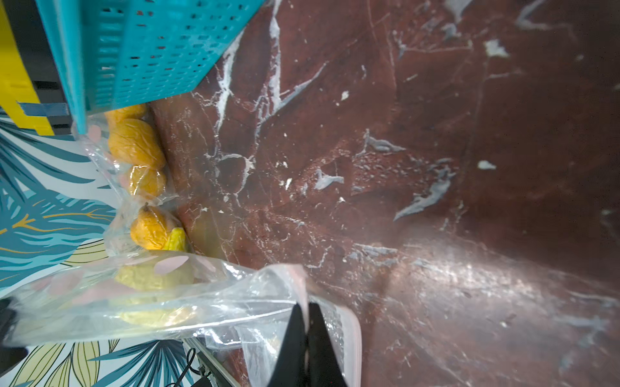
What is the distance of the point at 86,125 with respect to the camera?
177 millimetres

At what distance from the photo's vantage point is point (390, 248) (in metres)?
0.128

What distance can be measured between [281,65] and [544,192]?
0.502ft

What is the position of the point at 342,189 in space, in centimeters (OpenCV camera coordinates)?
(2.5, -0.1, 14.2)

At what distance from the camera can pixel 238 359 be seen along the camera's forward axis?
1.218 feet

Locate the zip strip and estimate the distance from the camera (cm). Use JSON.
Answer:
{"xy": [352, 321], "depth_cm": 16.2}

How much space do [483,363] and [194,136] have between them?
327 mm

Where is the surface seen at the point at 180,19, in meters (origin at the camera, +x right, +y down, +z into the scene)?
(-0.072, -0.093, 0.126)

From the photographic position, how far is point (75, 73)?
11.2 cm

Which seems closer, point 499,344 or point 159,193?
point 499,344

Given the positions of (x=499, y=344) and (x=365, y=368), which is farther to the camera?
(x=365, y=368)

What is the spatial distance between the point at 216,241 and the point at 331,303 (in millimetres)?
203

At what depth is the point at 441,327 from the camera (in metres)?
0.118

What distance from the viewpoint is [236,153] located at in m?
0.222

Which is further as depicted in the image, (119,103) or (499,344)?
(119,103)

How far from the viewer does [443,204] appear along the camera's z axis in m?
0.104

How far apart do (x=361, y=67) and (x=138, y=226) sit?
0.433 meters

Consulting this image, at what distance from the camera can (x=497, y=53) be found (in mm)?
81
